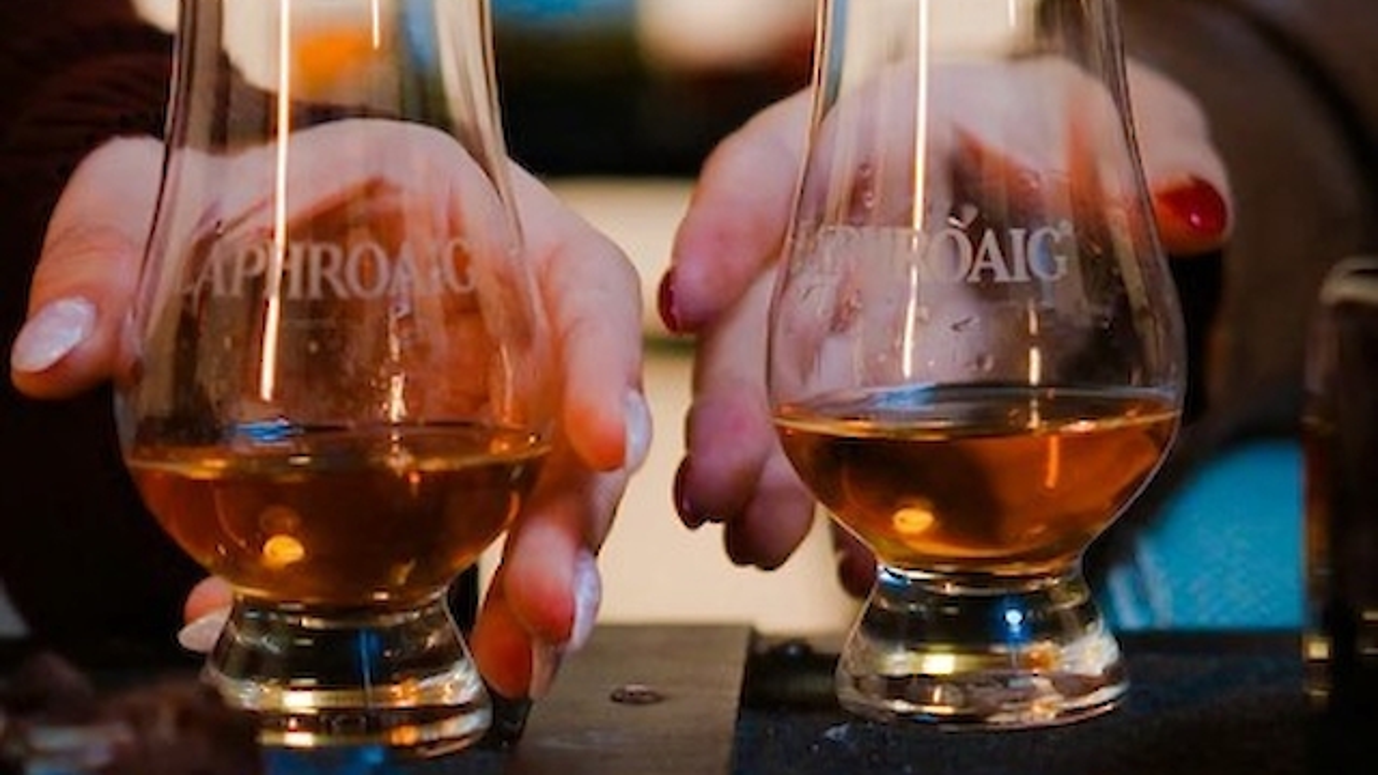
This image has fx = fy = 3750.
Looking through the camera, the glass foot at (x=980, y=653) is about 59.6 centimetres away.
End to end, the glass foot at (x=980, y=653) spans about 4.4 centimetres.
